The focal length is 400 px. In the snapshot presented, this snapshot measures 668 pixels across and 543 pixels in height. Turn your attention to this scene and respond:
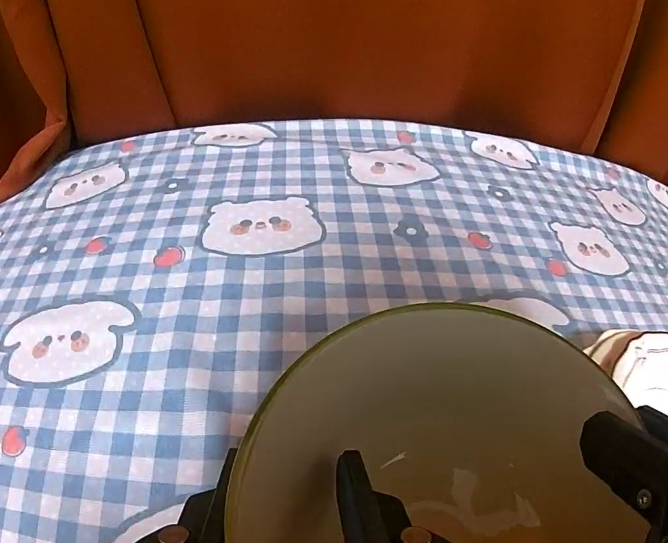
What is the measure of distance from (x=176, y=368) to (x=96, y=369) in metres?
0.06

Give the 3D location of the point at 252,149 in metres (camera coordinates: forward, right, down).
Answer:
(0.431, -0.088, -0.140)

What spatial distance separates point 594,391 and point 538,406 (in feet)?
0.07

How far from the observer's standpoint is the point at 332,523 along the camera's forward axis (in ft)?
0.35

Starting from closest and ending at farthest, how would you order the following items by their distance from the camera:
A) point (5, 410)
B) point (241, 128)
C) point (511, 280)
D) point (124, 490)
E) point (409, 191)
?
point (124, 490), point (5, 410), point (511, 280), point (409, 191), point (241, 128)

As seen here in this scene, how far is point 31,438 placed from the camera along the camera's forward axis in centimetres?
18.5

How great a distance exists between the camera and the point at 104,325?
9.94 inches

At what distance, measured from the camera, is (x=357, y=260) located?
0.31m

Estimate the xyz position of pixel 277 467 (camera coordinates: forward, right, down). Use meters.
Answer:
(0.092, -0.014, 0.050)

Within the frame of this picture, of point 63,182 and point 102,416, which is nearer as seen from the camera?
point 102,416

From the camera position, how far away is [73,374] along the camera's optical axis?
222 millimetres

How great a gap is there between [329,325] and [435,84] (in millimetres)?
368

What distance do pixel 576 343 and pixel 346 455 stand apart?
25.4 cm

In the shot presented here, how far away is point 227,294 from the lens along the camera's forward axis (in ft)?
0.92

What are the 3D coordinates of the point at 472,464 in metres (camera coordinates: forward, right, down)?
(0.118, 0.049, 0.062)

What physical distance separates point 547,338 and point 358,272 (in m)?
0.19

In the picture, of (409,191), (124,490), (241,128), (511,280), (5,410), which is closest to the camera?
(124,490)

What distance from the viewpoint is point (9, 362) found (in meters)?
0.22

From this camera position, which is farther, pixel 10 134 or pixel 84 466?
pixel 10 134

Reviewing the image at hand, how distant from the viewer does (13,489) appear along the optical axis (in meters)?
0.16

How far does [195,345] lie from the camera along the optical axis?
246mm

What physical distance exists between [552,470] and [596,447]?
0.081 feet

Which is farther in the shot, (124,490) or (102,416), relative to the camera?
(102,416)
